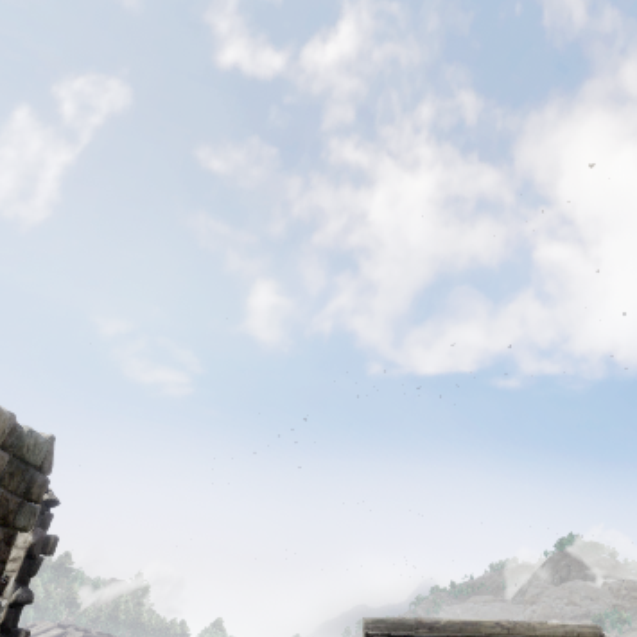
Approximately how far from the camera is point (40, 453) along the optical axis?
9294mm

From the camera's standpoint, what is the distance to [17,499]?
360 inches

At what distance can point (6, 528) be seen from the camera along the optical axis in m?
9.06

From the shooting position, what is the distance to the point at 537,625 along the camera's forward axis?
12.1m
